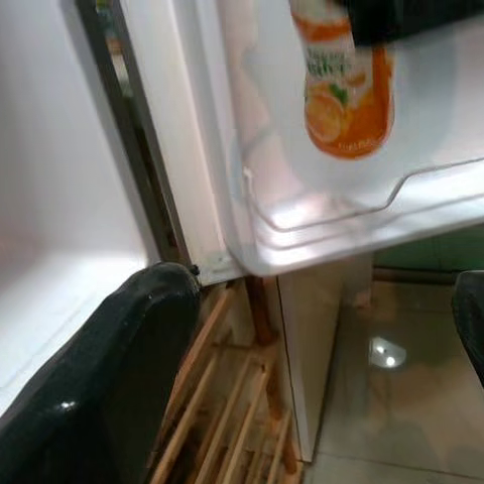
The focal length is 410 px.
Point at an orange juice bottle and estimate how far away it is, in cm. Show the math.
Pixel: (347, 93)
Edges: (305, 81), (391, 70)
Size in the image = sqrt((391 - 305)**2 + (81 - 70)**2) = 87 px
Actual size ~ 5.4 cm
Distance = focal length * actual size / size in the image = 410 * 5.4 / 87 = 25.4 cm
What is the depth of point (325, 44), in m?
0.233
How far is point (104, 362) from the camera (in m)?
0.061
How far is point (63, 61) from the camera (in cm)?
26.4
